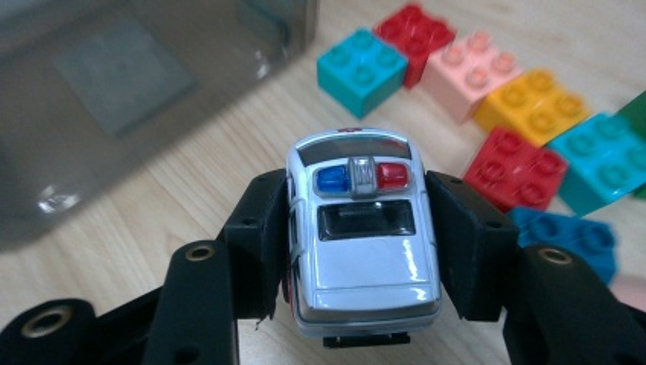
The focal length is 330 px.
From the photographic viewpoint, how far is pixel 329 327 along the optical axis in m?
0.07

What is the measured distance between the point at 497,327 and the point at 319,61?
0.443ft

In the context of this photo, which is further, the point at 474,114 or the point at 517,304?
the point at 474,114

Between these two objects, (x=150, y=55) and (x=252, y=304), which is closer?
(x=252, y=304)

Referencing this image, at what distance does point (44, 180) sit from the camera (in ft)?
0.50

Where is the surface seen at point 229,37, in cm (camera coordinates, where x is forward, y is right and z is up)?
(19.0, -5.4, 8.4)

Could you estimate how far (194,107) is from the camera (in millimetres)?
170

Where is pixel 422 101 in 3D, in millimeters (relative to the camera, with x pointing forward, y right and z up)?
(169, 51, 41)

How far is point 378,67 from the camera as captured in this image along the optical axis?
155 millimetres

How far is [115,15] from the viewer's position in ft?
0.65

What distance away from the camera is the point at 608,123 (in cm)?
13.8

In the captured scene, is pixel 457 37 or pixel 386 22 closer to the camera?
pixel 386 22

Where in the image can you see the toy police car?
[364, 228]

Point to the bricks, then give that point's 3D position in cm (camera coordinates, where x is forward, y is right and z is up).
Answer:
(503, 98), at (14.4, 7.9, 3.7)

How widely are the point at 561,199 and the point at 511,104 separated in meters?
0.05

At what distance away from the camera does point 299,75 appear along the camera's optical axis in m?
0.18

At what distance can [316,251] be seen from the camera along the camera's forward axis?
0.07 meters

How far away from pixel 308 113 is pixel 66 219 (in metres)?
0.12

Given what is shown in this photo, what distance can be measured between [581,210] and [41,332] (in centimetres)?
17.5
